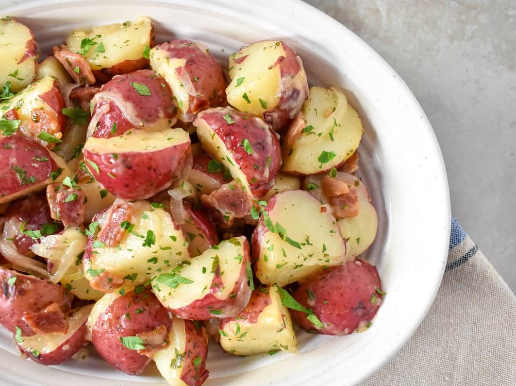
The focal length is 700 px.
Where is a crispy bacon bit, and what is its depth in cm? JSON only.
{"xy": [48, 319], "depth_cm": 30.3}
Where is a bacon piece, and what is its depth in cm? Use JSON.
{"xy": [73, 64], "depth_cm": 32.1}
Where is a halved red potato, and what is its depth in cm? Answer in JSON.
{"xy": [138, 161], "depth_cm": 28.5}
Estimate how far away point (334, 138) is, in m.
0.325
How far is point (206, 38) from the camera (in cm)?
33.3
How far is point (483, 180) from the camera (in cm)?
42.8
